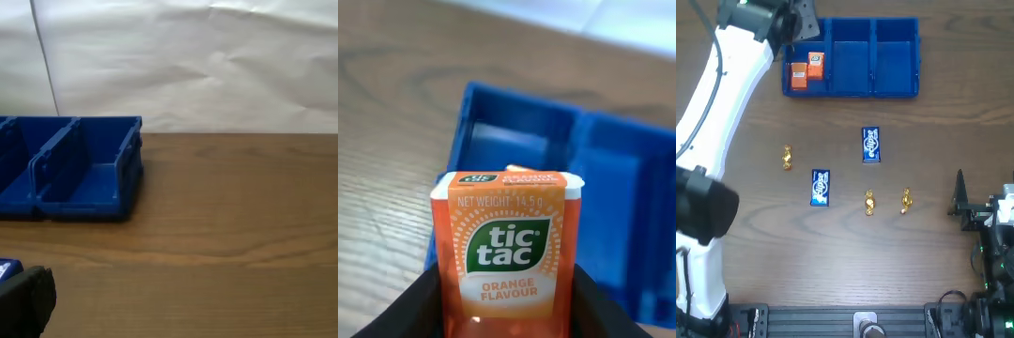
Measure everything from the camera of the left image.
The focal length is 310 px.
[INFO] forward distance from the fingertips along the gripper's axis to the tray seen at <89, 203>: 8.4 in
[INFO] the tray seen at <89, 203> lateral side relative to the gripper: left
